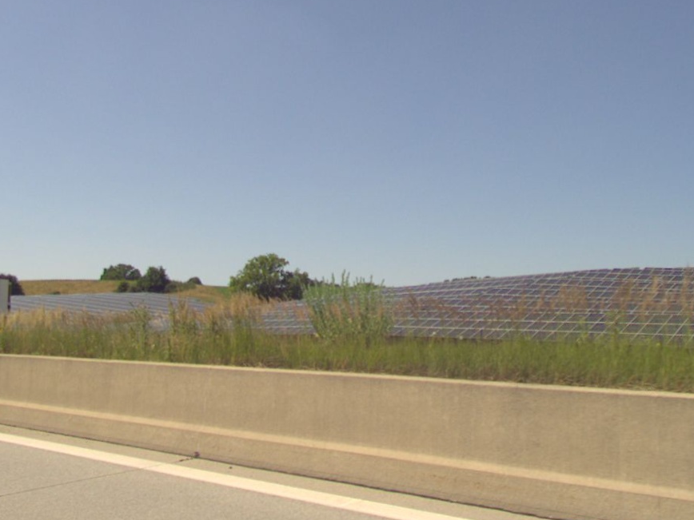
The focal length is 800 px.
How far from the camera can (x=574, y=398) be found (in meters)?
5.75

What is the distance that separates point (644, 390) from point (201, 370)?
441cm

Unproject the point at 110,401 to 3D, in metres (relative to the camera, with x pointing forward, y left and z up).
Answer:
(8.95, 2.72, -1.59)

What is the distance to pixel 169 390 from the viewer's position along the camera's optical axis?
8375mm

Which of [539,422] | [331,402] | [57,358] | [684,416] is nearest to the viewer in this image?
[684,416]

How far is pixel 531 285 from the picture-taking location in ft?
20.9

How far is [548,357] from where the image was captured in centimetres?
627

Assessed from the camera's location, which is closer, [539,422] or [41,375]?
[539,422]

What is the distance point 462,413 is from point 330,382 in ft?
4.38

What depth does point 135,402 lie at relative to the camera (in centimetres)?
863

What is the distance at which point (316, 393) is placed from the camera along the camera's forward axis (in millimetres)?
7155

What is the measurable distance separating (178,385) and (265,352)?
1078 mm

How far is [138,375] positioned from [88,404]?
961mm

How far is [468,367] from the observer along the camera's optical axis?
21.8 ft

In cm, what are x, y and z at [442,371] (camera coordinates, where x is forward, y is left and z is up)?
(678, -80, -91)

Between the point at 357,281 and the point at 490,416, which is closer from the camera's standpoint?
the point at 490,416

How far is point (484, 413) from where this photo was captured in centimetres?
613

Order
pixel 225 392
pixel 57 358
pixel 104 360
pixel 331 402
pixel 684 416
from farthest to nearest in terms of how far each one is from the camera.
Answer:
pixel 57 358
pixel 104 360
pixel 225 392
pixel 331 402
pixel 684 416

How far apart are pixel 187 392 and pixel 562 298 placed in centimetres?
396

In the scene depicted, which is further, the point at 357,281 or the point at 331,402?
the point at 357,281

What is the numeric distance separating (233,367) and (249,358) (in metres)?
0.19

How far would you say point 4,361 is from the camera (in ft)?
34.5

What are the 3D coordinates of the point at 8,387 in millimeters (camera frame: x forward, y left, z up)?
(10272, 4509, -1653)
